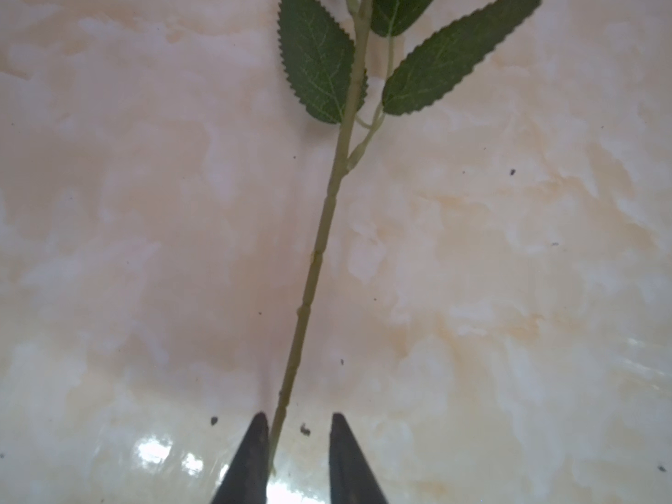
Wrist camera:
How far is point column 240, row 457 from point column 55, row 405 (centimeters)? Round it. 9 cm
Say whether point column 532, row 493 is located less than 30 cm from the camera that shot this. yes
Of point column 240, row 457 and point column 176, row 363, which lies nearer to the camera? point column 240, row 457
